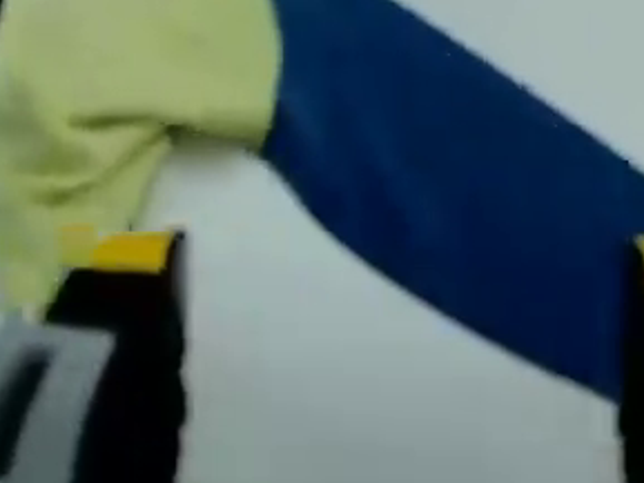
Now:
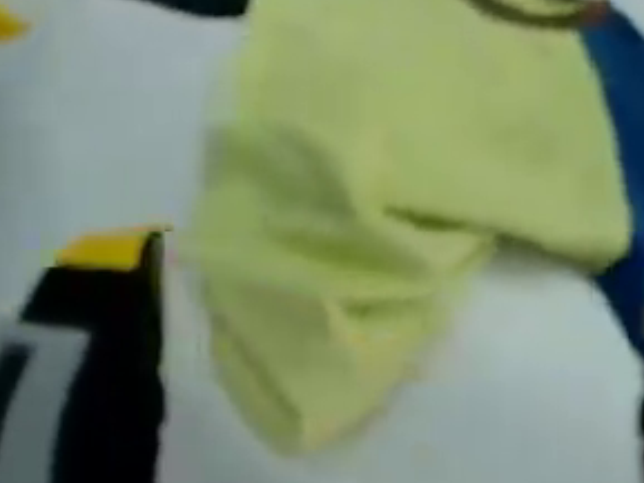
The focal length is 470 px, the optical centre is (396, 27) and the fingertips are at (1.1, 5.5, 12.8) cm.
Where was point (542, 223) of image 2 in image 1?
[200, 112]
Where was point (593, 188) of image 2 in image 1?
[252, 77]
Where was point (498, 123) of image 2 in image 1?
[176, 46]
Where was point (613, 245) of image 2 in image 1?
[261, 118]
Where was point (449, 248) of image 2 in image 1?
[121, 147]
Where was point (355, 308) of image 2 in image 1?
[47, 202]
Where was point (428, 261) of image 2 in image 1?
[102, 159]
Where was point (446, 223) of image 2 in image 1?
[123, 129]
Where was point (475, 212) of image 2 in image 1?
[147, 115]
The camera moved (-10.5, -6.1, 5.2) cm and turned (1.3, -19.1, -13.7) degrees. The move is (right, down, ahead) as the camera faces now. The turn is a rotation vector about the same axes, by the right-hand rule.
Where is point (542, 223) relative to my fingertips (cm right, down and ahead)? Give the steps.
In image 1: (200, 112)
Lens distortion: too large to triangulate
Depth by eye ≈ 21.4 cm
Right of the camera ≈ 7.3 cm
Down from the camera ≈ 9.9 cm
Offset = (right, down, depth) − fingertips = (7.3, 9.9, 21.4) − (1.1, 5.5, 12.8) = (6.2, 4.4, 8.6) cm
Between the fingers? no
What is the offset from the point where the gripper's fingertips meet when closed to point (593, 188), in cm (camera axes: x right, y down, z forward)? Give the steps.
In image 1: (252, 77)
Lens distortion: too large to triangulate
Depth by eye ≈ 22.6 cm
Right of the camera ≈ 10.6 cm
Down from the camera ≈ 8.6 cm
Offset = (right, down, depth) − fingertips = (10.6, 8.6, 22.6) − (1.1, 5.5, 12.8) = (9.5, 3.1, 9.8) cm
Between the fingers? no
